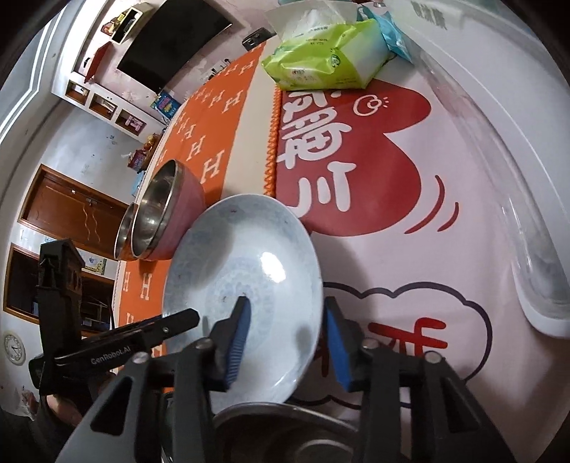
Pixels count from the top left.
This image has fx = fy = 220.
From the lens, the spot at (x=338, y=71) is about 6 inches away.
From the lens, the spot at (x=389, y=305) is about 5 inches away.
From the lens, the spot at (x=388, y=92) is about 6 inches away.
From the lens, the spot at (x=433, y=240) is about 4 inches away.
